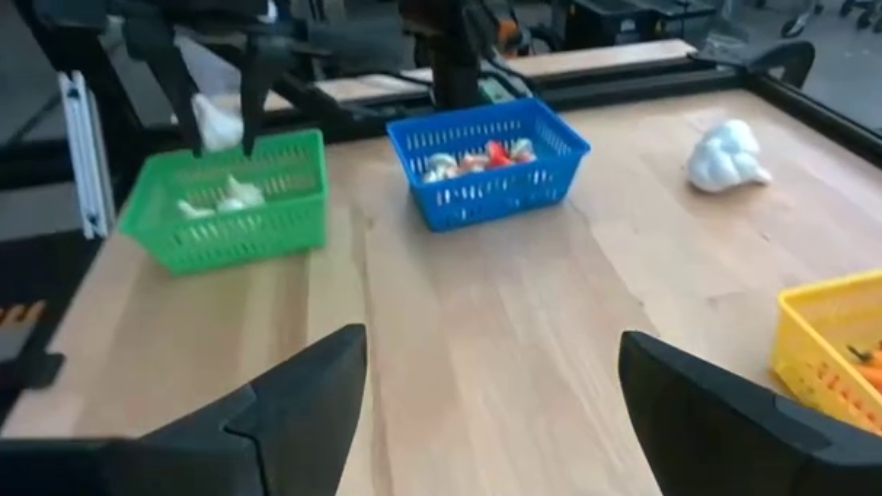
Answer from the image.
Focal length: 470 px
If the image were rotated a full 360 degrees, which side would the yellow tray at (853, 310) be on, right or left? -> Right.
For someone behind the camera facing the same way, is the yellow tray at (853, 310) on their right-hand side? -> Yes.
